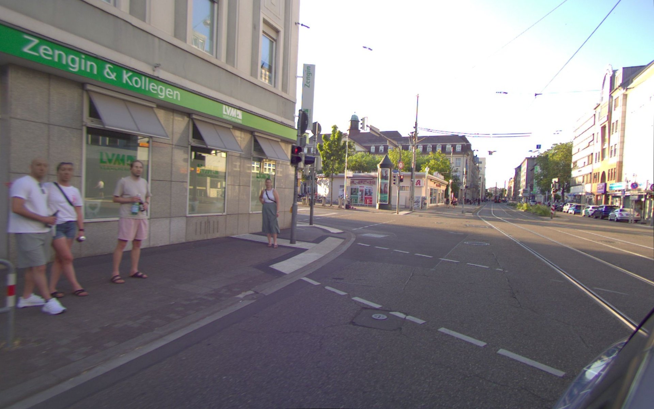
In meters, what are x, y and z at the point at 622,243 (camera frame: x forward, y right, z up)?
(12.23, 10.83, -1.48)

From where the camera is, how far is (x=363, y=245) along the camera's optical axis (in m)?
9.60

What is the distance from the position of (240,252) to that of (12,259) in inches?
191

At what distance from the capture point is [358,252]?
859 cm

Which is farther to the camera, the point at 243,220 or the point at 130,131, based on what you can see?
the point at 243,220

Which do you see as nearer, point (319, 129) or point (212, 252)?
point (212, 252)

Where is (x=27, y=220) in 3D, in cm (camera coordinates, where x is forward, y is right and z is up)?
(397, -346, -22)

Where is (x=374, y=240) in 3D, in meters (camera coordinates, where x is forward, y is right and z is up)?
(10.77, 1.64, -1.22)

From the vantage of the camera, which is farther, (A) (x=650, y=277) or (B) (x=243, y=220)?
(B) (x=243, y=220)

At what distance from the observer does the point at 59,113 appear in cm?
613

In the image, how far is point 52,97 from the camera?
6046 millimetres

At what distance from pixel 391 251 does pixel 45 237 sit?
700cm

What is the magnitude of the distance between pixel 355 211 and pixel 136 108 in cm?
2182

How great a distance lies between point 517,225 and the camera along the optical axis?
18.4m

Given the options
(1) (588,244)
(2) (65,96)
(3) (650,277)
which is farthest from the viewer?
(1) (588,244)

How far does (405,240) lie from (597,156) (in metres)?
64.8

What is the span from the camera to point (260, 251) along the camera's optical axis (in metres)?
8.02

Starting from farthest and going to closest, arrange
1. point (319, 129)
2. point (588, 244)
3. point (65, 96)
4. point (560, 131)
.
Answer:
point (560, 131) > point (319, 129) > point (588, 244) > point (65, 96)

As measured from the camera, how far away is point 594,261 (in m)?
8.21

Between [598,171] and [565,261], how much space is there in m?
64.9

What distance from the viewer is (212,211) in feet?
31.6

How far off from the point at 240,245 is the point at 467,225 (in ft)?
41.0

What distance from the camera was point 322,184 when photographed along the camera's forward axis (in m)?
51.7
